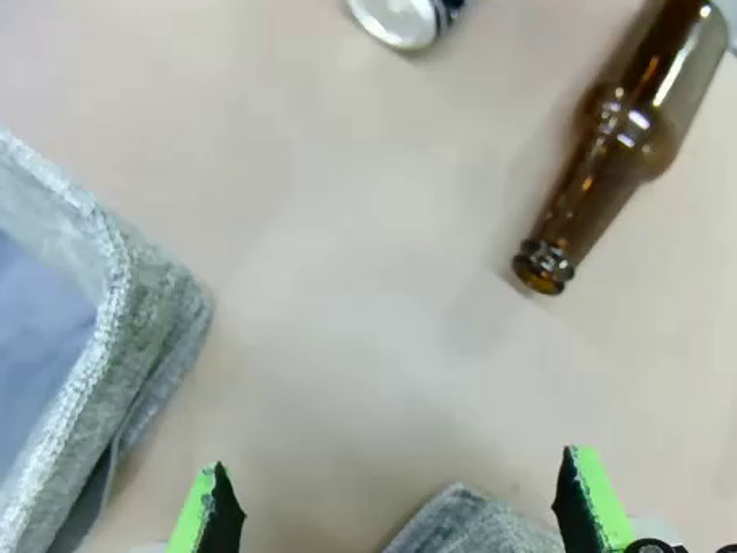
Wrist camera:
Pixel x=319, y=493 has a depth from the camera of 0.24 metres.
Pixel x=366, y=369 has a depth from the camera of 0.25 metres.
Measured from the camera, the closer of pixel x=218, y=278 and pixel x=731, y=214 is pixel x=218, y=278.
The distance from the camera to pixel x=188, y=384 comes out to 0.24 metres.
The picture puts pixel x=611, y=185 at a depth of 0.24 metres.
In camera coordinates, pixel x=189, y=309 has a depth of 0.24 metres.
